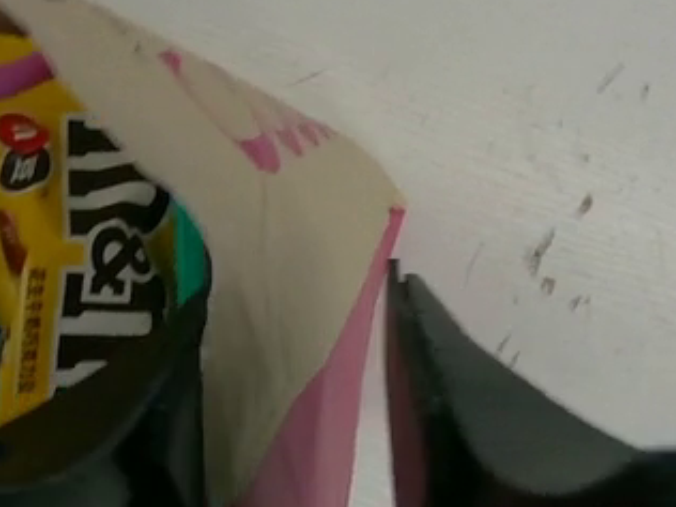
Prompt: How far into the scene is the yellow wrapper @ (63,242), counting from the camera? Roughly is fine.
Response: I'd say 17cm.

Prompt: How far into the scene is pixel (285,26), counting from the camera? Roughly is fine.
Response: I'd say 35cm.

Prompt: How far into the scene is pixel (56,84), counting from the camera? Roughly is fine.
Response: I'd say 18cm.

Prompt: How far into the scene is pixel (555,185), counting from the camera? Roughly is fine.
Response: I'd say 36cm.

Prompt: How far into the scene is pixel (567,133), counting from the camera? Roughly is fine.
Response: I'd say 35cm.

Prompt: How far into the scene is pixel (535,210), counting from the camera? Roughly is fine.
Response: I'd say 36cm.

